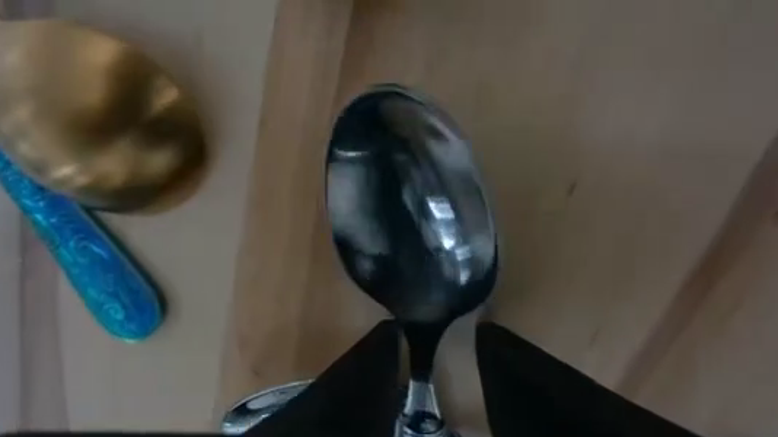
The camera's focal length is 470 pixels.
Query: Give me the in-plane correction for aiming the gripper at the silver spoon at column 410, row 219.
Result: Adjust 0.9 centimeters to the left and 3.5 centimeters up.
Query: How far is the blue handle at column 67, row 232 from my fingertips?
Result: Close to 8.3 centimeters.
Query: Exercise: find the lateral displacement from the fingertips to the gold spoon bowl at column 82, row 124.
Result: My estimate is 6.5 centimeters to the left.
